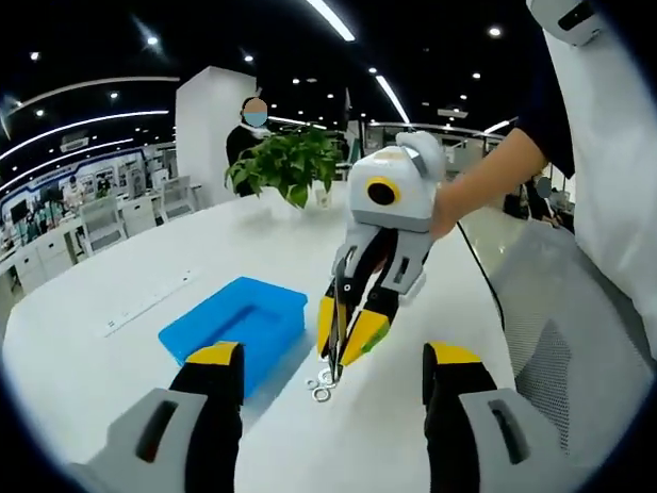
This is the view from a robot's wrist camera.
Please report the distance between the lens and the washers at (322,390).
About 8.0in from the camera.

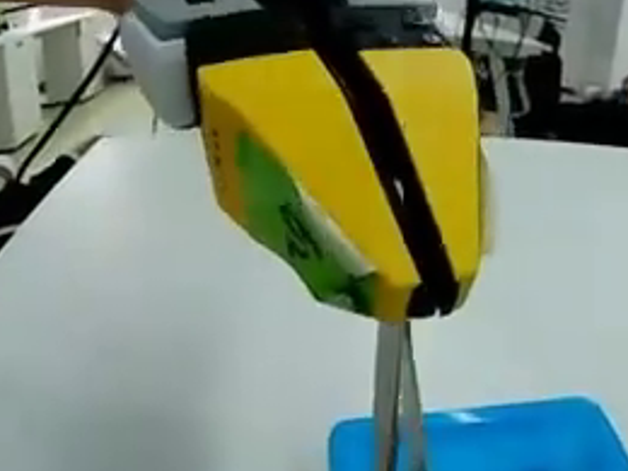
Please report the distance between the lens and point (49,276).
About 14.8in from the camera.

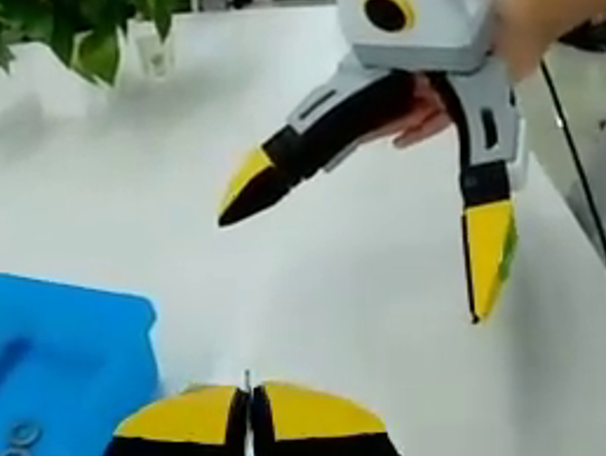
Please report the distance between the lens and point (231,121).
About 24.5in from the camera.

